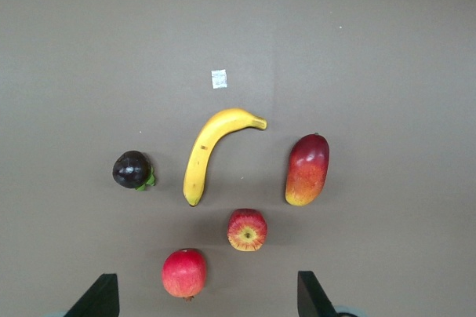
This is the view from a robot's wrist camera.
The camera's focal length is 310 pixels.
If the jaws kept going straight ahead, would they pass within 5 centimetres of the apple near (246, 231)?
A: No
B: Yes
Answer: A: No
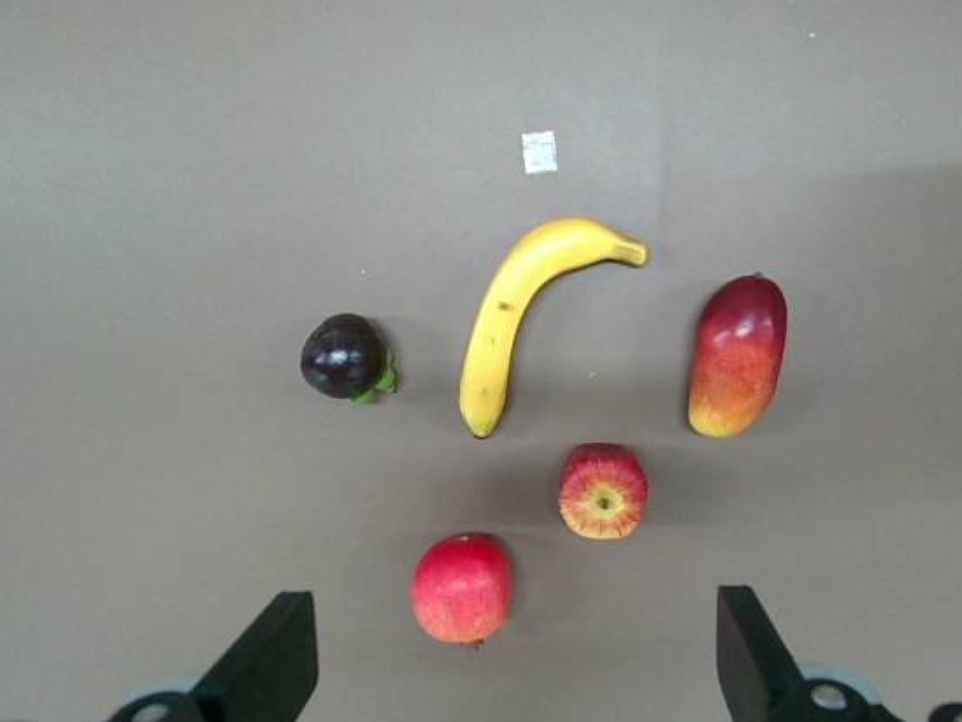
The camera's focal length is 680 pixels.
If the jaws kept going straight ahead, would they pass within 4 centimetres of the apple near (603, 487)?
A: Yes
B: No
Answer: B: No
